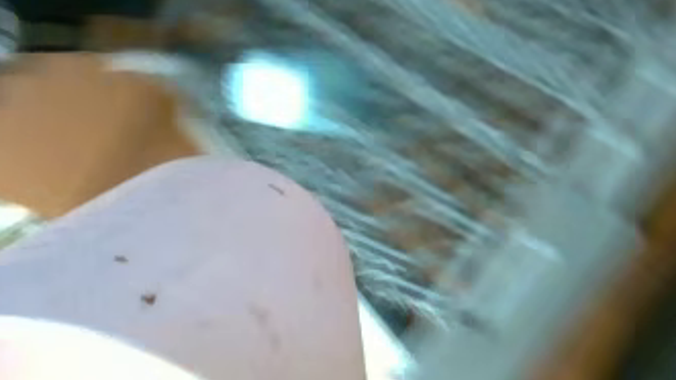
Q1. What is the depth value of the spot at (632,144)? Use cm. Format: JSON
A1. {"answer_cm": 35.2}

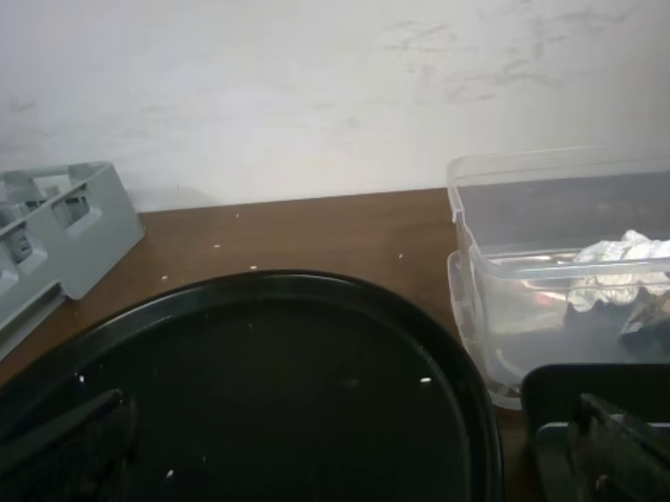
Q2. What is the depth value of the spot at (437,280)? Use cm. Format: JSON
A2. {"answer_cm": 42.5}

